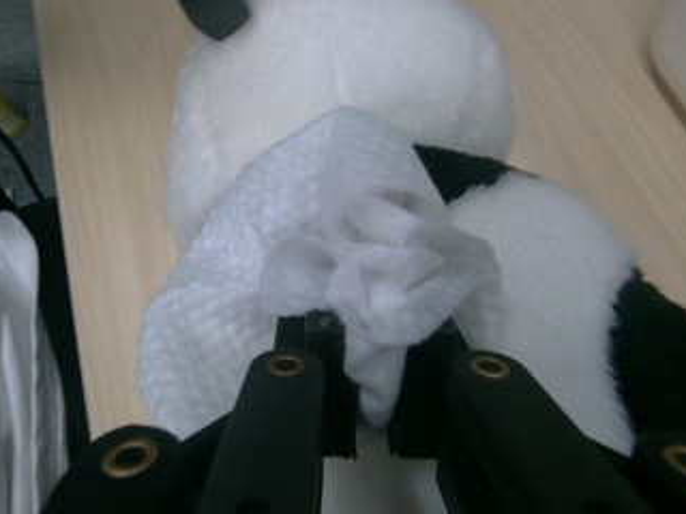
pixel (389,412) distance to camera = 3.2 inches
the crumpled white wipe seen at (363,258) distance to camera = 3.3 inches
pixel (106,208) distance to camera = 9.8 inches
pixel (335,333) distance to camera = 3.2 inches
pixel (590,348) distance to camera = 3.9 inches
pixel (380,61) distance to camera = 5.4 inches
